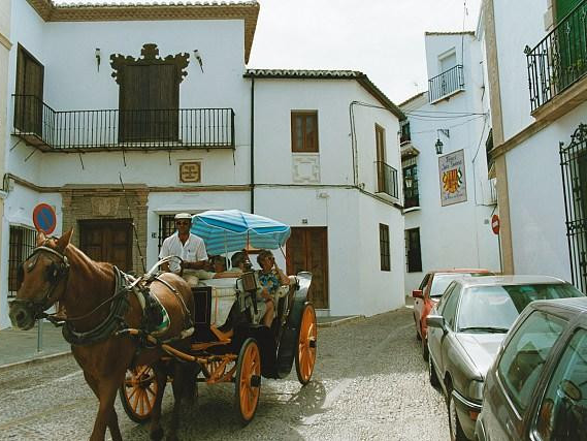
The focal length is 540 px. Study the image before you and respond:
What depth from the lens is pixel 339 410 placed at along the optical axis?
19.2 ft

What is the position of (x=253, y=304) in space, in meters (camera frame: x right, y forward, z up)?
(-0.43, 5.86, -0.90)

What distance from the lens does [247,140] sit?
1586 centimetres

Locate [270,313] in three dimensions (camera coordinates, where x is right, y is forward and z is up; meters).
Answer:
(-0.25, 6.09, -1.04)

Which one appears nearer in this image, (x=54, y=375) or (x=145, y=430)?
(x=145, y=430)

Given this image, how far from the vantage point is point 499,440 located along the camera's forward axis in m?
2.48

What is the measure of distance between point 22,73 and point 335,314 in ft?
35.1

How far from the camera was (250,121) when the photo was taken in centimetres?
1590

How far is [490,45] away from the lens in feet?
38.5

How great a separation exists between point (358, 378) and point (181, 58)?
11695 mm

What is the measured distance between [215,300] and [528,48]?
766 cm

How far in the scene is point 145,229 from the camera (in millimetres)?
15293

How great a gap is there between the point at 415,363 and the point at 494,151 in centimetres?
535

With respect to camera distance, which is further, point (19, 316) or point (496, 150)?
point (496, 150)

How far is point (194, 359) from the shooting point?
15.9 ft

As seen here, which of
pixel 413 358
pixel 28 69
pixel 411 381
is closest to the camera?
pixel 411 381

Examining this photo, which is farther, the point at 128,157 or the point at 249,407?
the point at 128,157

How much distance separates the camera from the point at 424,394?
21.3 feet

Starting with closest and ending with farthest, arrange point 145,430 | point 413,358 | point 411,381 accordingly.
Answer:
point 145,430
point 411,381
point 413,358

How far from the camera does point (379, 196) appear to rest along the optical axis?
17957 millimetres

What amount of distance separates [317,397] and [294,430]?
1351mm

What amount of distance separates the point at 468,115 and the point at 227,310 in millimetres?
20702

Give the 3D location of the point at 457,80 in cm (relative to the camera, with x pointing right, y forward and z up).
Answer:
(735, 2439, 628)
